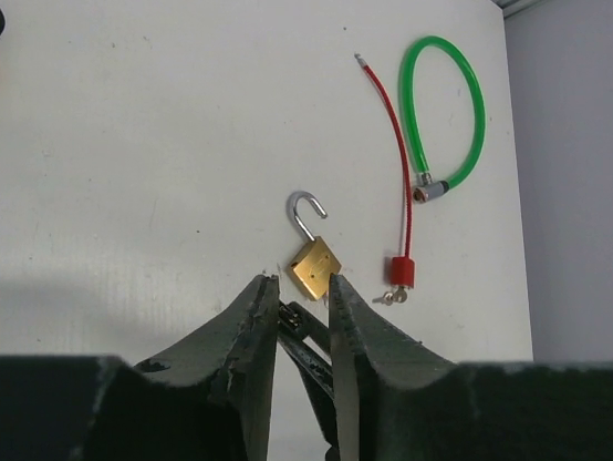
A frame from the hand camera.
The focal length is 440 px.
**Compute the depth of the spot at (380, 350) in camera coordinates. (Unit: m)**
Depth: 0.083 metres.

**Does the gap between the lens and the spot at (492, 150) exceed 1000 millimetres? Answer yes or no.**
No

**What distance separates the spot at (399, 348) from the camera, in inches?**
Approximately 3.3 inches.

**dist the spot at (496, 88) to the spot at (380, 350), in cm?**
Just about 72.8 centimetres.

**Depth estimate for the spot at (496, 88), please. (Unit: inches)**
Close to 27.5 inches.

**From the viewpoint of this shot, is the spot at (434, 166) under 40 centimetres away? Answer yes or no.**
No

